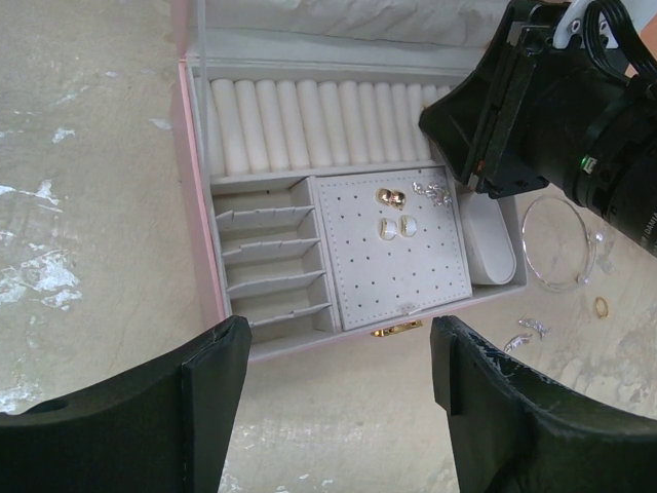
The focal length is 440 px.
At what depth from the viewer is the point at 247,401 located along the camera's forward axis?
326 millimetres

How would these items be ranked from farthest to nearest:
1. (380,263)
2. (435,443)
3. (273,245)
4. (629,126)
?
(435,443)
(380,263)
(273,245)
(629,126)

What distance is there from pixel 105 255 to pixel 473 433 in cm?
26.9

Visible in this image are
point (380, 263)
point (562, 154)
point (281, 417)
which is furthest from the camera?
point (281, 417)

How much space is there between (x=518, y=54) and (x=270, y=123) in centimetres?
14.5

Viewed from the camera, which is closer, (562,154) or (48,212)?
(562,154)

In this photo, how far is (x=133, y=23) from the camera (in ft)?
1.028

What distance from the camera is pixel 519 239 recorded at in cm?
32.3

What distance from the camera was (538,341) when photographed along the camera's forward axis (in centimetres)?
43.8

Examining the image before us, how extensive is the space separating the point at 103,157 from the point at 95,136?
0.047ft

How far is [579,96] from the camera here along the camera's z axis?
191 mm

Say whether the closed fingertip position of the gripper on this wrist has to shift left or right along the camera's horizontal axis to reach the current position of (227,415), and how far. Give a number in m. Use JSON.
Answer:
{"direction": "left", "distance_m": 0.034}

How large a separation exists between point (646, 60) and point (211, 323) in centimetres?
28.7

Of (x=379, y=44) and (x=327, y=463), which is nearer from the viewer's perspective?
(x=379, y=44)

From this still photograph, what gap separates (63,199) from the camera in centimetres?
29.1

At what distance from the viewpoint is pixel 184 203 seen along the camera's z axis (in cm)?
31.2

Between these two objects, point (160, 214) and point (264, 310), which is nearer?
point (264, 310)

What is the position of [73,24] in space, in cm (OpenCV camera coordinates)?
(-16.4, -14.3, 30.0)

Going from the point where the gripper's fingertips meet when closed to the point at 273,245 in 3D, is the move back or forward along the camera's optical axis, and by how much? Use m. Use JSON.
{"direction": "forward", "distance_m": 0.112}

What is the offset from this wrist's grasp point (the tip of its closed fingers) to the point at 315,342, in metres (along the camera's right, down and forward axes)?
(-0.013, 0.029, 0.109)

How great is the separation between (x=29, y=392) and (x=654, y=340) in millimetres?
636

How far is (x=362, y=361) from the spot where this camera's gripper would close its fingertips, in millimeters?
226

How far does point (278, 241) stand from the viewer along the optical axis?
25.9cm

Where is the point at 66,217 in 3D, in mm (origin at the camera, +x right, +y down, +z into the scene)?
(-164, -18, 291)

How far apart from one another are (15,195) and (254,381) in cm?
19.2

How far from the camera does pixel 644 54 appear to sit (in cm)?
19.1

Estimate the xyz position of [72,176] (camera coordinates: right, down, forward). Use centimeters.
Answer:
(-16.1, -4.4, 29.4)
